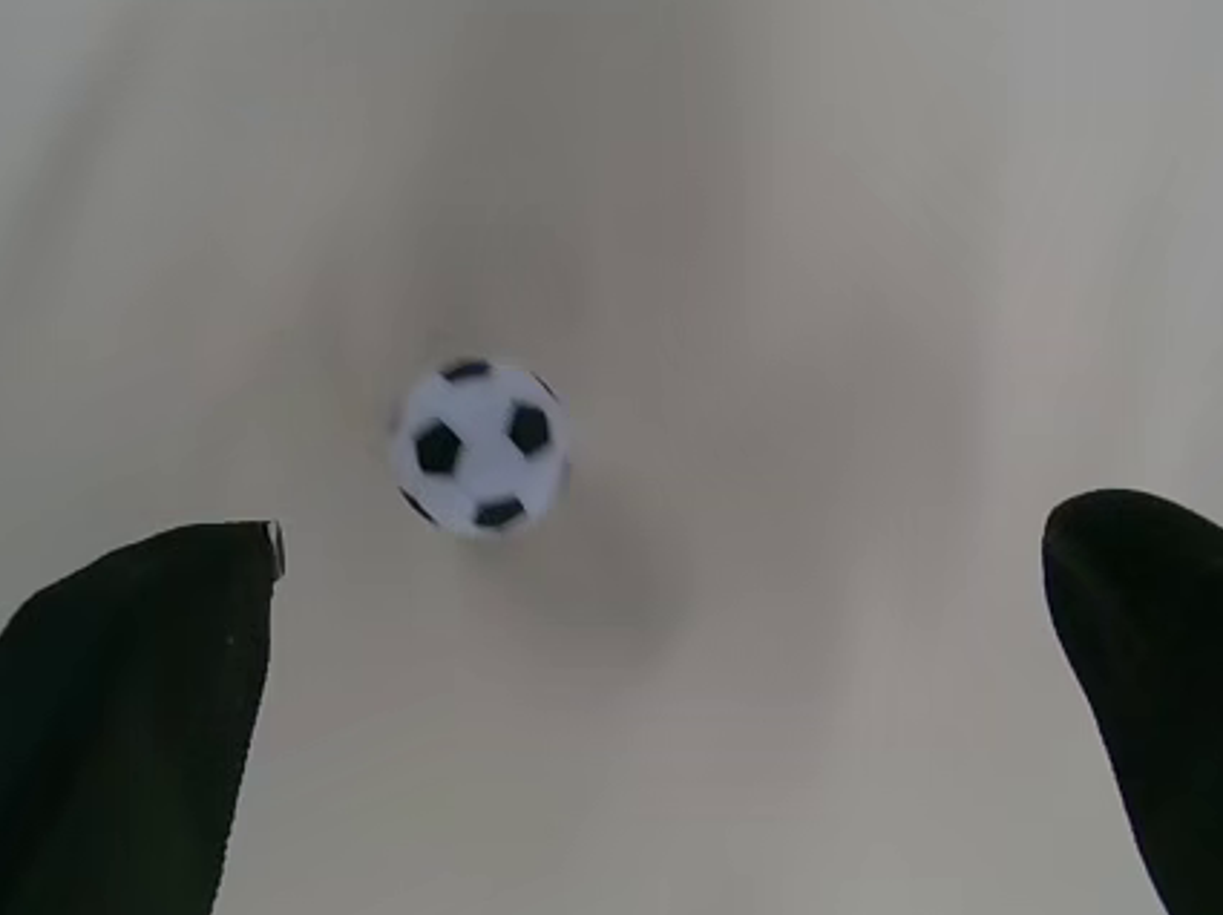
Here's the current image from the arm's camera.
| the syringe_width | not in frame |
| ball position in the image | <482, 450> |
